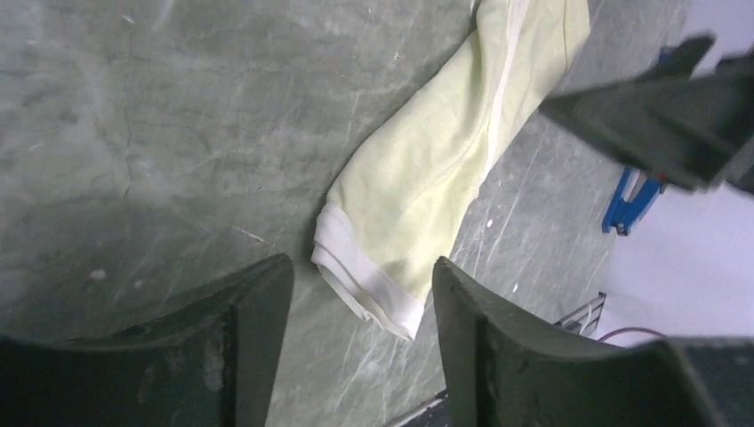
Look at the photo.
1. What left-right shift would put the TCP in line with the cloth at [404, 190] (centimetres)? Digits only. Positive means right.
1.8
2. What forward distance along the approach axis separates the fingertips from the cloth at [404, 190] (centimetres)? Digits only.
3.6
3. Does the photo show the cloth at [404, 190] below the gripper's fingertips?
no
